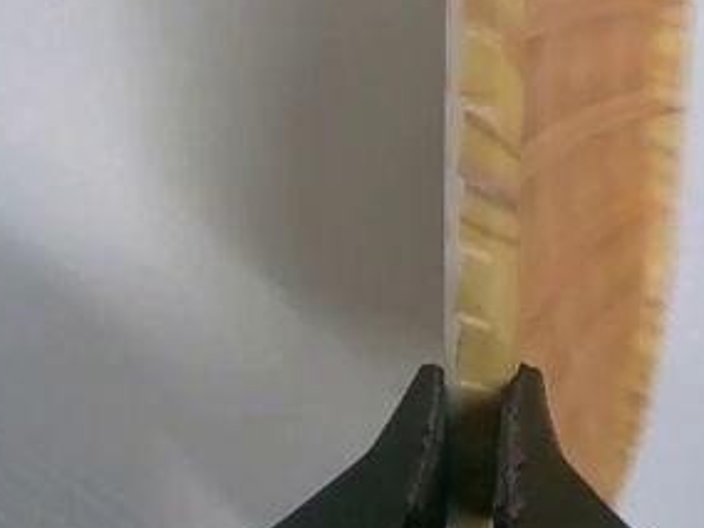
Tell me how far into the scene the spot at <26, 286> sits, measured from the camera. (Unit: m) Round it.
0.21 m.
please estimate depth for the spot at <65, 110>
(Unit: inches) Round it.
8 in.
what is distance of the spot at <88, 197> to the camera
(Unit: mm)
213 mm.
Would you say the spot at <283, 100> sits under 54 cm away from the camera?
Yes.
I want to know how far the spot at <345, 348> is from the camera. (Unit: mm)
253 mm.
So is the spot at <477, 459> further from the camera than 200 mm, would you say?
No.
